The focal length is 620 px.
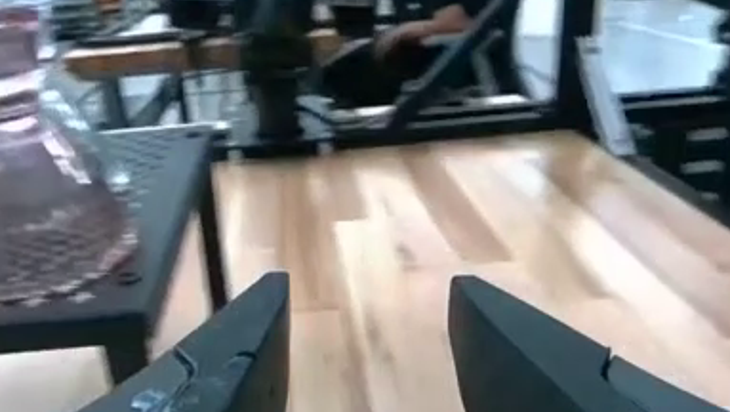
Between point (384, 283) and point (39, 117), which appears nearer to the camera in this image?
point (39, 117)

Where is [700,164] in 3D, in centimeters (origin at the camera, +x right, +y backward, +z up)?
(43.2, -82.4, 5.3)

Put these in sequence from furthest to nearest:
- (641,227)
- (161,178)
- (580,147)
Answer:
(580,147) → (641,227) → (161,178)

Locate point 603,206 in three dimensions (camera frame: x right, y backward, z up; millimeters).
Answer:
(213, -569, -1)

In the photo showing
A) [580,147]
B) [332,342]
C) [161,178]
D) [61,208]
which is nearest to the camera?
[61,208]

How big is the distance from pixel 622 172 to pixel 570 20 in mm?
228

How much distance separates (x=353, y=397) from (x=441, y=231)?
0.22 meters

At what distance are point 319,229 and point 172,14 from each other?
23.0 cm

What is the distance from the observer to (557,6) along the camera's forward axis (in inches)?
30.18

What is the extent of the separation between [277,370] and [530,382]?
0.100ft

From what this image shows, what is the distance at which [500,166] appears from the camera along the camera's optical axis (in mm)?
679

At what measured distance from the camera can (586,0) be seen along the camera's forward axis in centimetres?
75.4

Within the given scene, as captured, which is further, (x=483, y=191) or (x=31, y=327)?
(x=483, y=191)

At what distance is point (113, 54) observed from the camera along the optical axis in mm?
2066

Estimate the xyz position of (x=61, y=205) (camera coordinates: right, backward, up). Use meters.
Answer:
(-0.106, -0.209, 0.000)

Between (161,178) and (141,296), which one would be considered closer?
(141,296)

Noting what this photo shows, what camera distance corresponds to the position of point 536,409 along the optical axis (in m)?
0.07

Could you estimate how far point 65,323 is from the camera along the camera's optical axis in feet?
0.62

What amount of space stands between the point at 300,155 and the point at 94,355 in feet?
1.31

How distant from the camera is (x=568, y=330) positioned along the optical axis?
0.275 feet

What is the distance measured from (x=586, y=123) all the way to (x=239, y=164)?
0.43 meters

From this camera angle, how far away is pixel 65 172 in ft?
0.70

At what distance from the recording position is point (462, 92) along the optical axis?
0.86m
